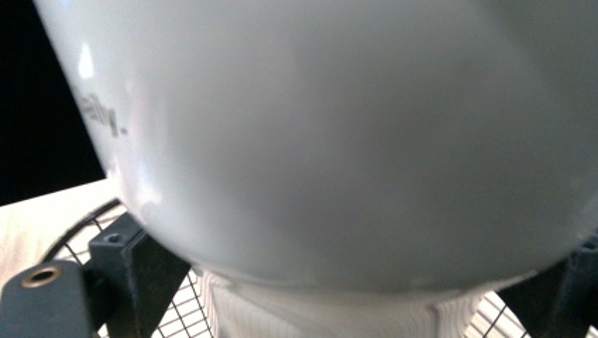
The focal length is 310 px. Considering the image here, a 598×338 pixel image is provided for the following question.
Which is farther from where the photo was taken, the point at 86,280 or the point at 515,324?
the point at 515,324

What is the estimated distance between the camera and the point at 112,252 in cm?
6.2

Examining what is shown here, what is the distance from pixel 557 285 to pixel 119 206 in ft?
1.312

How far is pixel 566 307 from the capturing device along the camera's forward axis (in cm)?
6.3

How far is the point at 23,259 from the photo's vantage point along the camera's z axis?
0.298 m

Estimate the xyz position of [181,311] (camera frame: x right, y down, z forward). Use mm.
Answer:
(-99, 122, 258)

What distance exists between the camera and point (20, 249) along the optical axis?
307 mm

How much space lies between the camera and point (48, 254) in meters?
0.304

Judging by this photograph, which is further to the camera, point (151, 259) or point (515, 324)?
point (515, 324)

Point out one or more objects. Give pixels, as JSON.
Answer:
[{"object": "mesh", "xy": [184, 310]}]

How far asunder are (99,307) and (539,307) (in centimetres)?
9.4

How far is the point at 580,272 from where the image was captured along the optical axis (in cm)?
6.0

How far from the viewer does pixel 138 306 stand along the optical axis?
0.216 feet

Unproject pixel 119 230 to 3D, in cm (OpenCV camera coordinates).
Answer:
(-4.0, 1.4, 6.8)

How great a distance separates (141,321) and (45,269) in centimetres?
2.2

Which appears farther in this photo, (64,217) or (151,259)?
(64,217)

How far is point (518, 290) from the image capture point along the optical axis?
0.242 ft
